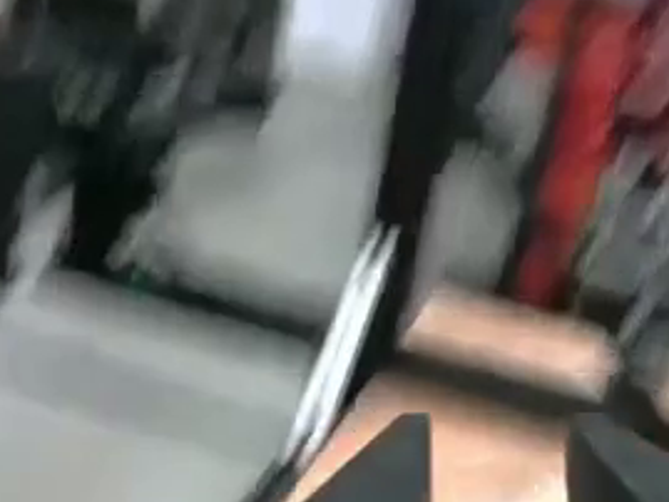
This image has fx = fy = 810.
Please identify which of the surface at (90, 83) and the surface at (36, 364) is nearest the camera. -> surface at (90, 83)
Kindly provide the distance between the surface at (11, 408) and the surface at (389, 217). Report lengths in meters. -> 1.633
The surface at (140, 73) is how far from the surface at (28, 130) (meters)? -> 0.161
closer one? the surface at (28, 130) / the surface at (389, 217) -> surface at (28, 130)
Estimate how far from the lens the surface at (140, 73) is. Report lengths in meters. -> 0.617
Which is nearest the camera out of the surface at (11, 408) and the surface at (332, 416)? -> surface at (332, 416)
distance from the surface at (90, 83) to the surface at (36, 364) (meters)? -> 1.824
